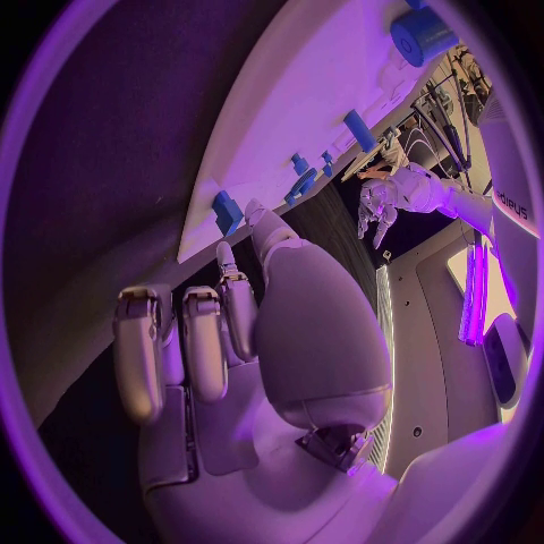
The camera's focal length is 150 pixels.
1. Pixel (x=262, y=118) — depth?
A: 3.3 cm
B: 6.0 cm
B: 6.0 cm
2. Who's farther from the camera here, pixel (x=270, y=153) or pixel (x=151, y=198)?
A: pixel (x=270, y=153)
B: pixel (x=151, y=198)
A: pixel (x=270, y=153)
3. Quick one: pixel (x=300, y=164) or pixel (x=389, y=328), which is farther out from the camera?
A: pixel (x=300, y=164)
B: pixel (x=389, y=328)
B: pixel (x=389, y=328)
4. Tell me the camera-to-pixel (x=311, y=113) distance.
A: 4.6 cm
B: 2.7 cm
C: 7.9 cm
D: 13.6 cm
C: 7.9 cm
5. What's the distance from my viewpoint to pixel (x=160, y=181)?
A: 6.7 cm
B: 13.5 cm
A: 6.7 cm
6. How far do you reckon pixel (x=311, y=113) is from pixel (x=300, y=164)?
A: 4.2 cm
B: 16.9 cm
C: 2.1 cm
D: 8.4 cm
A: 4.2 cm
